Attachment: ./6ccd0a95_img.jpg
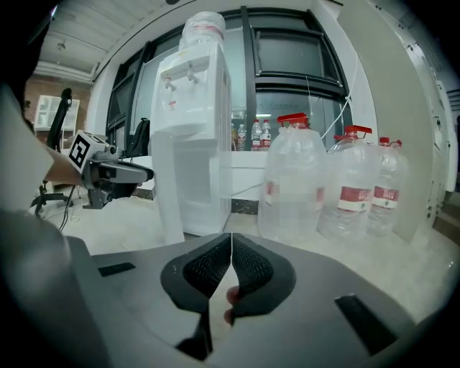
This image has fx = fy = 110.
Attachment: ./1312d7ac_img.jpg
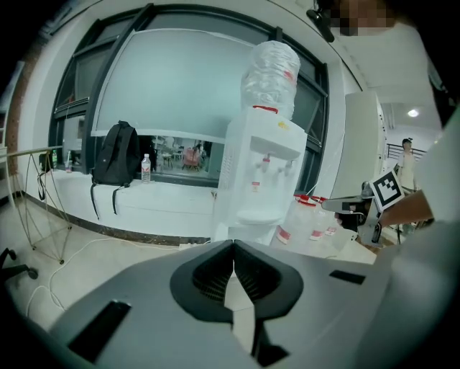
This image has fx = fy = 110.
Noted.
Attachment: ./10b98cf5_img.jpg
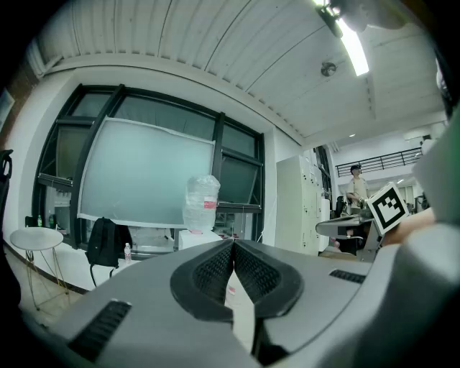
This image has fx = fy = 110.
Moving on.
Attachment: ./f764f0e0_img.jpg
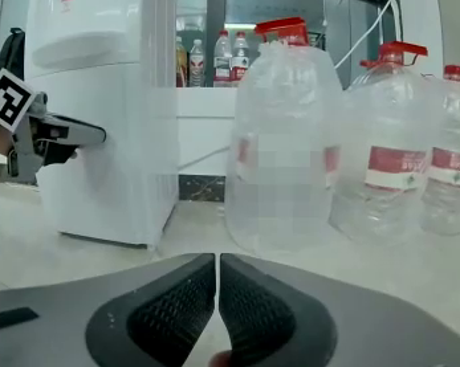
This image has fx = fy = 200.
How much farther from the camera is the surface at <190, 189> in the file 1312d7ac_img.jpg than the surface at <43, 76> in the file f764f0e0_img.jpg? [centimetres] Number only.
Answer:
53.7
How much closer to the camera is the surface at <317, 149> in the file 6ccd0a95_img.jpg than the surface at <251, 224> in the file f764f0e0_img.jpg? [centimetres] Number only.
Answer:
15.0
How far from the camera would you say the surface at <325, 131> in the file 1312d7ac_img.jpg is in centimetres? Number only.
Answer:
107.3
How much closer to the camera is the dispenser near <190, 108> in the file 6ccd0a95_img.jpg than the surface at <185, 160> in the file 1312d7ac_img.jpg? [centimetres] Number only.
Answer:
56.4
